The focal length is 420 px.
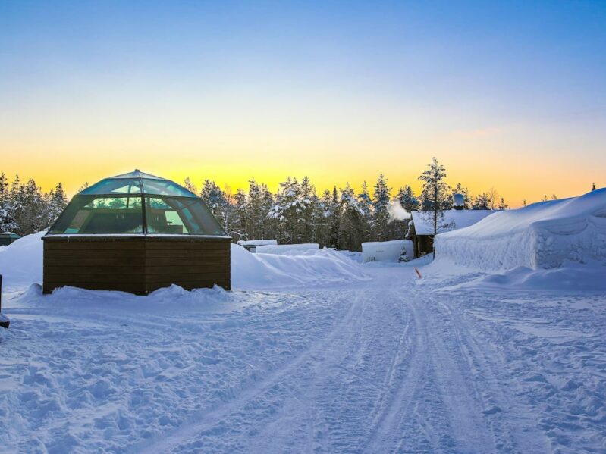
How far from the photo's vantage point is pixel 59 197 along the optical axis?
71409 mm

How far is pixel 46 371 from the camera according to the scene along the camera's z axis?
15.7 feet

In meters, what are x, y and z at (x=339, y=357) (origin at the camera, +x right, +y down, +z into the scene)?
(0.50, 1.81, 5.82)

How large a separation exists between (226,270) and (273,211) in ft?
135

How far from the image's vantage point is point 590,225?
548 inches

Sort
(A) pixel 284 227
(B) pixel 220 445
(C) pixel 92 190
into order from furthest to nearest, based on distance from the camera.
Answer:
(A) pixel 284 227 → (C) pixel 92 190 → (B) pixel 220 445

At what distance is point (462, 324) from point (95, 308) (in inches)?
306

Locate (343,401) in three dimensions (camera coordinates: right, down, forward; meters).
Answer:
(0.41, 1.74, 4.18)

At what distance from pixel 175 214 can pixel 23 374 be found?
7464 mm

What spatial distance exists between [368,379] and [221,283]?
25.8 feet

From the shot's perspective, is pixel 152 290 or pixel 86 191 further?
pixel 86 191

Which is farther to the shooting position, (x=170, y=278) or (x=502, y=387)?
(x=170, y=278)

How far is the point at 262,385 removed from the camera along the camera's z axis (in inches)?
184

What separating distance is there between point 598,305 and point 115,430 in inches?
432

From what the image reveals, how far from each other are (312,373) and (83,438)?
2606mm

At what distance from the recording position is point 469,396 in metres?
4.28

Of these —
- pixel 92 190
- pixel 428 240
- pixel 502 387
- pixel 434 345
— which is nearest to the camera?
pixel 502 387

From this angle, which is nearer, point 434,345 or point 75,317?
point 434,345

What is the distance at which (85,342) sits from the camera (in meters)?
6.27

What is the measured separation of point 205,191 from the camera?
61.8m

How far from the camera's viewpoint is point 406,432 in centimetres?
345

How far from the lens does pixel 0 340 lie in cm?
556

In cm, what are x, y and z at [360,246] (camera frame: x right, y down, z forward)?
(839, 289, 6123)
